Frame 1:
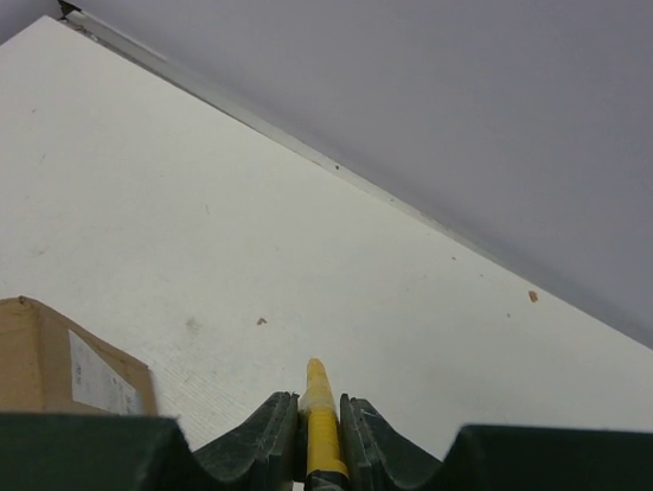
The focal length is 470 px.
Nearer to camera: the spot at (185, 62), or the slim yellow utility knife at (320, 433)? the slim yellow utility knife at (320, 433)
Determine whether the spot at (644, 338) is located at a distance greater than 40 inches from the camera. no
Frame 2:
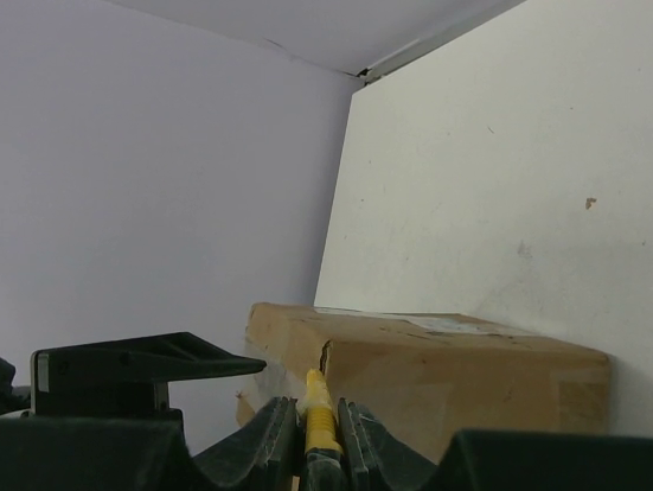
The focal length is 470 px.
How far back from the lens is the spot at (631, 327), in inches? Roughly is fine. 12 inches
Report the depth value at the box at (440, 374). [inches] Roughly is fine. 10 inches
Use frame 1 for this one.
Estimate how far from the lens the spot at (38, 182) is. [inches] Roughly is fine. 21 inches
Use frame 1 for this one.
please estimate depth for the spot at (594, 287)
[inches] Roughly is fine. 21 inches
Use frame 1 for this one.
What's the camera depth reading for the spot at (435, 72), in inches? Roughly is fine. 17 inches
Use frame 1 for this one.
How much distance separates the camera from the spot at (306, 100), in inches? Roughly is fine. 23 inches
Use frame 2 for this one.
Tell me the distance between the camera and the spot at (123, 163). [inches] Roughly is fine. 30 inches
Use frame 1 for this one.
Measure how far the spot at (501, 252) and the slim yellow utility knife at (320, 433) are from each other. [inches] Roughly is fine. 19 inches
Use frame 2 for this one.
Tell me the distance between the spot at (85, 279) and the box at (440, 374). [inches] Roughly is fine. 27 inches
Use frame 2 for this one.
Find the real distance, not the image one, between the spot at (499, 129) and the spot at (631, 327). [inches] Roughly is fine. 9 inches
